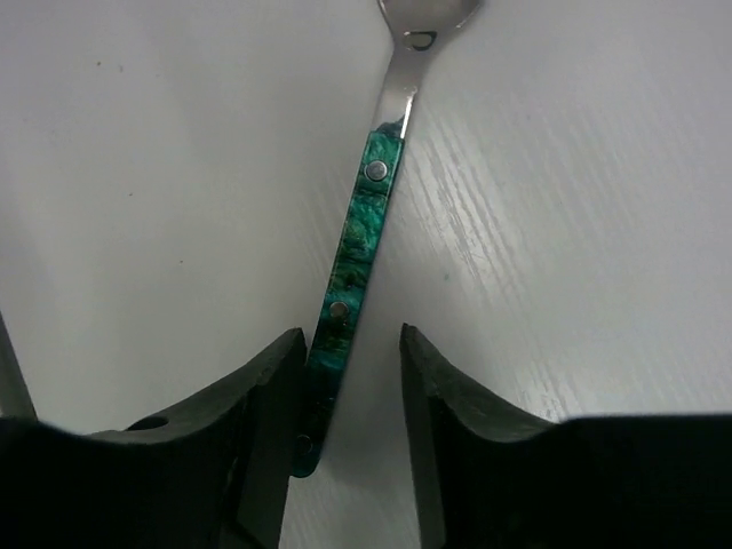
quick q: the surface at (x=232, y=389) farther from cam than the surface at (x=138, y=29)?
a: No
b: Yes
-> a: No
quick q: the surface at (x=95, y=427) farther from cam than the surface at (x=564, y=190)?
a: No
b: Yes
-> b: Yes
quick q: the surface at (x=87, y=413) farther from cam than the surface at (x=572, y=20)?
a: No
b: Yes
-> b: Yes
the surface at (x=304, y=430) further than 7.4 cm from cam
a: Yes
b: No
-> a: Yes
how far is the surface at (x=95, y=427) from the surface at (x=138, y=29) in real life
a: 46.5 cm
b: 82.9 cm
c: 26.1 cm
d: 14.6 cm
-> d: 14.6 cm
